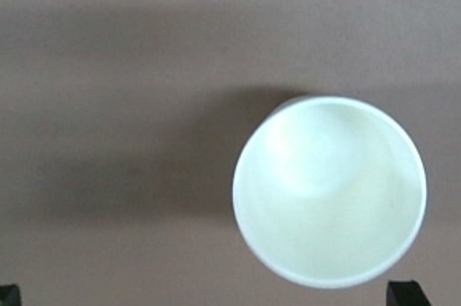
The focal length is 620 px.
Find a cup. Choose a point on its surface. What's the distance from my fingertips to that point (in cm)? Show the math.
Where the fingertips would meet: at (204, 292), depth ≈ 16.4 cm
Cup: at (329, 188), depth ≈ 31.6 cm
Forward = object depth − fingertip depth = 31.6 − 16.4 = 15.2 cm
Right of the fingertips ≈ 5.4 cm
Down from the fingertips ≈ 0.2 cm
Straight-line distance = √(forward² + right² + down²) = √(15.2² + 5.4² + 0.2²) = 16.1 cm
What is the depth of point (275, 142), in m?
0.320
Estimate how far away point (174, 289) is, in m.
0.332
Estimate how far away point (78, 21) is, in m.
0.320
